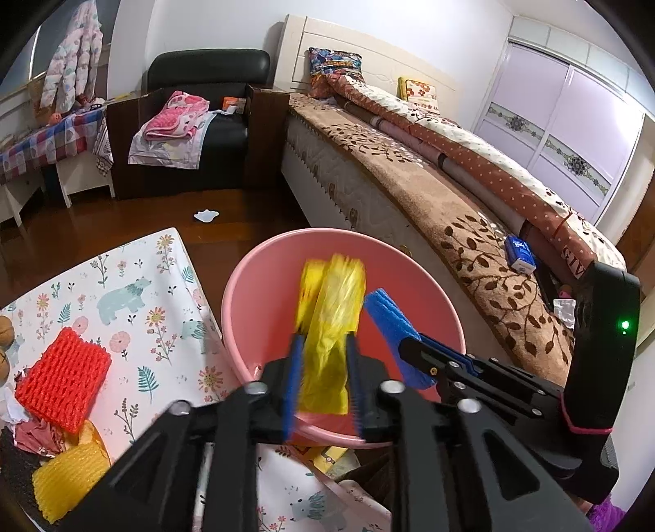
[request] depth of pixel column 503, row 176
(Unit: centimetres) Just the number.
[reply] 46.6
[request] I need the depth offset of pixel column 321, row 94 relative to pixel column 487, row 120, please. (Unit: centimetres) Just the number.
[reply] -77.2
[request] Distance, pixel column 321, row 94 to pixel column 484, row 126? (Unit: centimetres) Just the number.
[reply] 210.9
